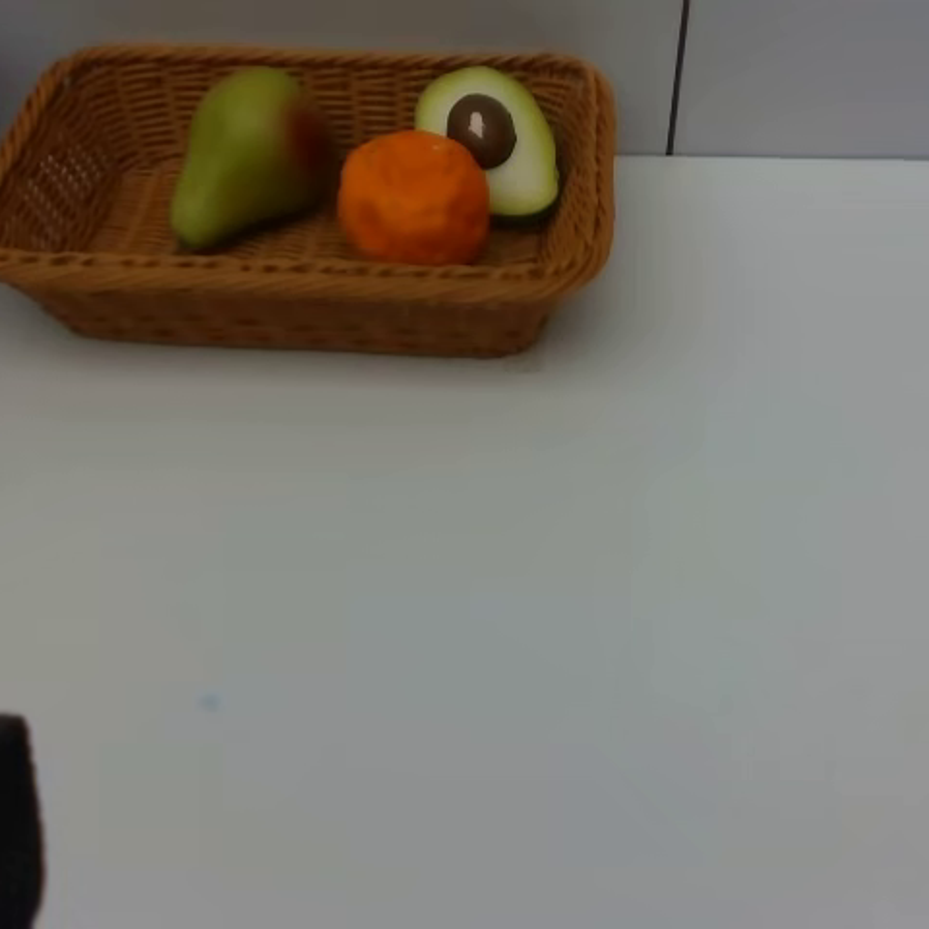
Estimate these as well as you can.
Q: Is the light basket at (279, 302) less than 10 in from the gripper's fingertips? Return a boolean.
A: false
